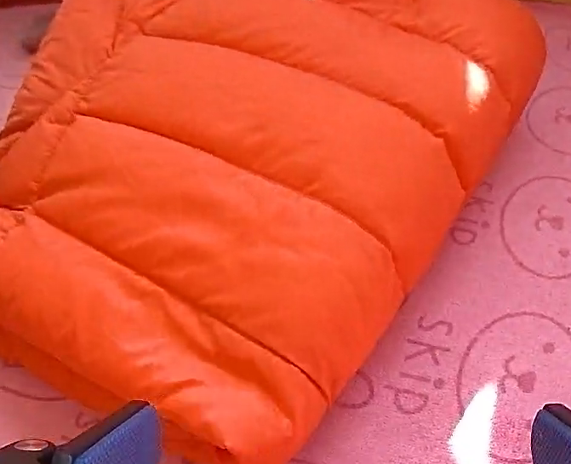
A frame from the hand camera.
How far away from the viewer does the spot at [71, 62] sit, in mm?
Its depth is about 319 mm.

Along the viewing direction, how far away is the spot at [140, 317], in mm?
Around 226 mm.

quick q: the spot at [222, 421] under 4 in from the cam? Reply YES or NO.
NO

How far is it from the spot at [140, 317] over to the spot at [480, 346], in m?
They're about 0.151 m apart.

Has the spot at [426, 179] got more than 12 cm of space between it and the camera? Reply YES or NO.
YES

